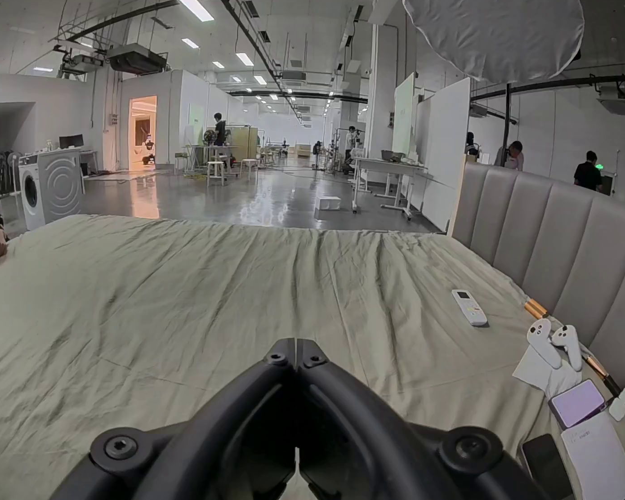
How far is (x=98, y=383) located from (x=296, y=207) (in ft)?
10.792

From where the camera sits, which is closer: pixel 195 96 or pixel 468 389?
pixel 468 389

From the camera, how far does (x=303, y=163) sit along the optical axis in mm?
6650

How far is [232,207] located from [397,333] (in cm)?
310.2

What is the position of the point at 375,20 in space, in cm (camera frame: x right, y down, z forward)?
(124.5, -419.3, 333.1)

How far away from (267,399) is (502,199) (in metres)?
0.965

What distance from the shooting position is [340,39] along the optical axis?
5.609 metres

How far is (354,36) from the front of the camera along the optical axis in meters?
5.171

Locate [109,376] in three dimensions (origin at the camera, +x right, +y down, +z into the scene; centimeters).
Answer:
(-30.6, 20.3, 28.0)

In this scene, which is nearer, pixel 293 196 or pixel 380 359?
pixel 380 359

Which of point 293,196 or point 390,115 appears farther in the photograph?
point 390,115

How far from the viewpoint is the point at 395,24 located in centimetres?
427.2

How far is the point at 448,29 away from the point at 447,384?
131.3 cm

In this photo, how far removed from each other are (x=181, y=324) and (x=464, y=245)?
1037 millimetres

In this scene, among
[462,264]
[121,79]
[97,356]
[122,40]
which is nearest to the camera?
[97,356]

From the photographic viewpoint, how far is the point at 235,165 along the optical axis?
20.598 ft

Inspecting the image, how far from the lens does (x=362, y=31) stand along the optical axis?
497.6 cm

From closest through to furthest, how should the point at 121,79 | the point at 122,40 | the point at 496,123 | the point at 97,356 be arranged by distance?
1. the point at 97,356
2. the point at 122,40
3. the point at 121,79
4. the point at 496,123

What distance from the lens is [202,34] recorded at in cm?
493.2

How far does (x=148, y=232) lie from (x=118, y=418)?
0.765 meters

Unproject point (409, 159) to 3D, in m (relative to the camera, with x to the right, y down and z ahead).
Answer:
(1.407, -1.265, 3.338)

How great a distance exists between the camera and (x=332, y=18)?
481.1 centimetres

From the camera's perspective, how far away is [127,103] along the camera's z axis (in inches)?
204.15
